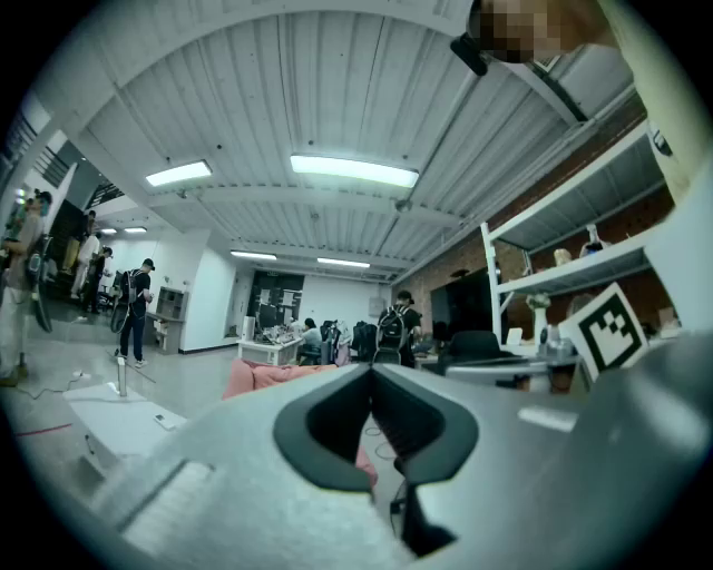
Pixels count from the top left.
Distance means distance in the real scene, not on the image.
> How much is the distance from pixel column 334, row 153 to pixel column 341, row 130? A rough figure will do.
1 foot
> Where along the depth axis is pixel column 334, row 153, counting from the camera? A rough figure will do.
5 feet
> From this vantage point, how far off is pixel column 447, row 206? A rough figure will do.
7 feet
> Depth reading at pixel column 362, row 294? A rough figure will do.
17 feet
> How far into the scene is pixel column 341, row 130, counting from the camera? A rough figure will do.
4 feet
